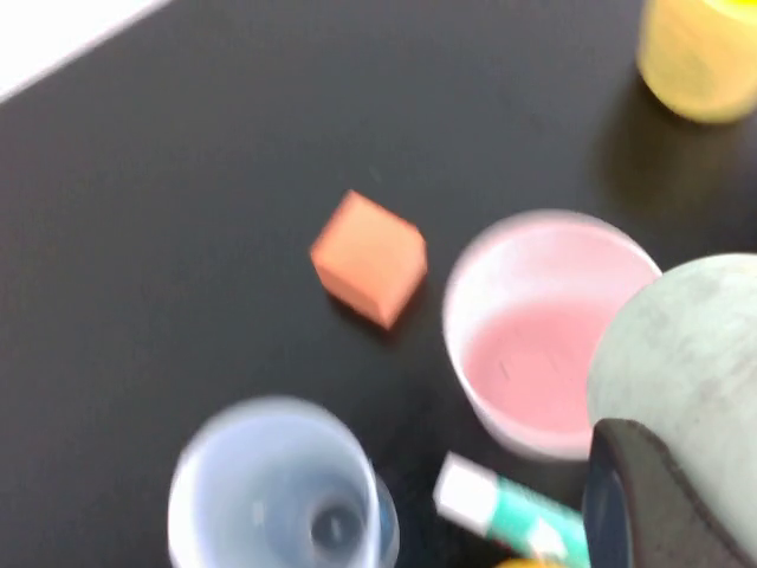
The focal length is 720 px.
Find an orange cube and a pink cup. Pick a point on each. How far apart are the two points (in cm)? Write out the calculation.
Orange cube: at (368, 256), depth ≈ 31.1 cm
Pink cup: at (532, 342), depth ≈ 32.3 cm
Offset across the image ≈ 8.3 cm
Depth offset = 32.3 − 31.1 = 1.2 cm
Total distance = √(offset across the image² + depth offset²) = √(8.3² + 1.2²) = 8.4 cm
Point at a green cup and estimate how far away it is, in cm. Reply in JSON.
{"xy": [693, 342], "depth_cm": 10.9}
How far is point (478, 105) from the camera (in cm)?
38.8
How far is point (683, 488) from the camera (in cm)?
9.1
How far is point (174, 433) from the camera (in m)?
0.329
